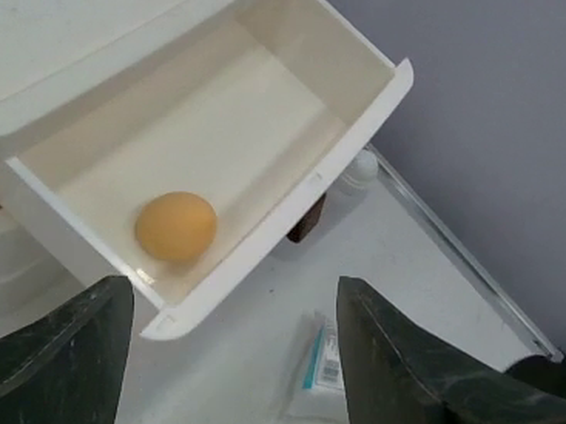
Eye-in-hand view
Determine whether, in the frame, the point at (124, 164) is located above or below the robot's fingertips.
Above.
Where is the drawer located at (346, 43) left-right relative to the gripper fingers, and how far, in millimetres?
67 mm to the right.
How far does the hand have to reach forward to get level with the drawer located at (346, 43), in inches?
Roughly 10.8 in.
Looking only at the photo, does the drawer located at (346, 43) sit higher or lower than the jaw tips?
Higher.
